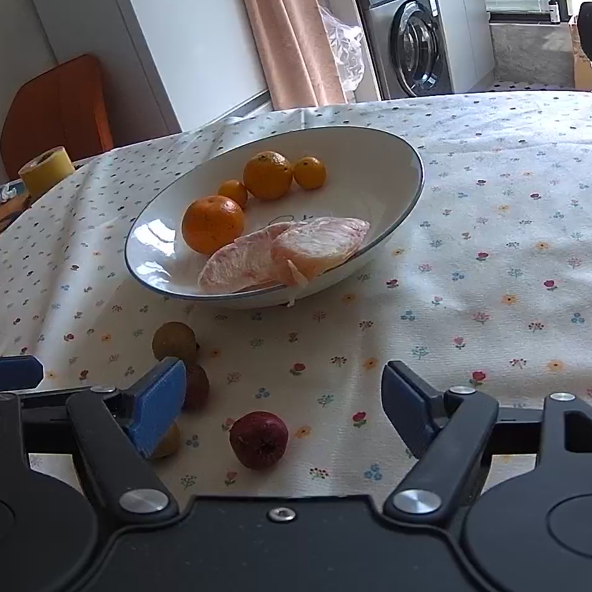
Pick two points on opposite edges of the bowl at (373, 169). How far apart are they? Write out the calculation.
Real size ≈ 19.3 cm
Opposite edges: (132, 274), (422, 164)
Apparent size = √((422 − 132)² + (274 − 164)²) = 310 px
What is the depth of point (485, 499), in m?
0.05
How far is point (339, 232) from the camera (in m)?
0.23
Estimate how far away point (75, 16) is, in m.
1.08
